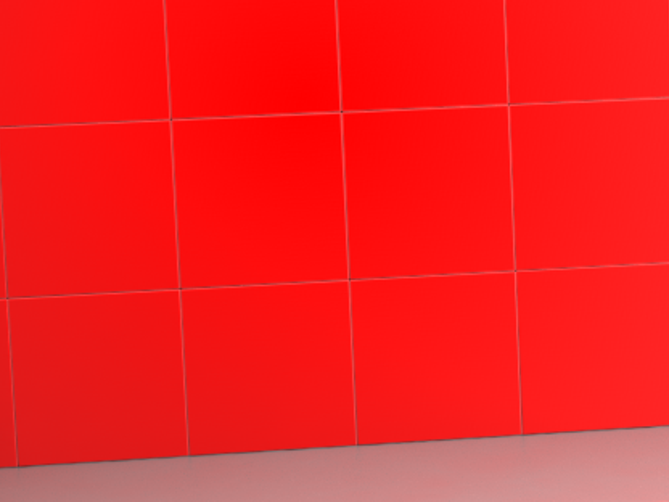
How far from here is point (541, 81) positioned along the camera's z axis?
4210mm

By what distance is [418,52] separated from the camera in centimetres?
419

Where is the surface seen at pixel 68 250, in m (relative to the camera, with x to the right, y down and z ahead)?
(-0.78, 0.00, 4.23)

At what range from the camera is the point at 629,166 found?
424cm

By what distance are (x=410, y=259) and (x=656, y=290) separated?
755 millimetres

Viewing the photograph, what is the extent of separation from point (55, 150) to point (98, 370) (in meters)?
0.66

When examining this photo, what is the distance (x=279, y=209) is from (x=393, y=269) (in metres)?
0.38

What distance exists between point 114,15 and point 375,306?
115cm

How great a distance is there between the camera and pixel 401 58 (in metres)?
4.19

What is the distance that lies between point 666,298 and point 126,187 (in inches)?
65.0

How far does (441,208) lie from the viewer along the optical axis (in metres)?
4.24

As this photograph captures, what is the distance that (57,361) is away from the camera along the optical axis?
4267 mm

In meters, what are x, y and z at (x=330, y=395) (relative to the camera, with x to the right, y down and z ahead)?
(-0.01, 0.43, 4.29)

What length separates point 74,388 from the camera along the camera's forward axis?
4273 millimetres

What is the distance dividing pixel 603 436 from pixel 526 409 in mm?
244

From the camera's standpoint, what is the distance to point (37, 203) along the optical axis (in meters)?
4.22

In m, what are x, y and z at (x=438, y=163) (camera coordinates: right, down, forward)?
(0.31, -0.26, 4.23)

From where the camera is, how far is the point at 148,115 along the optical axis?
420cm
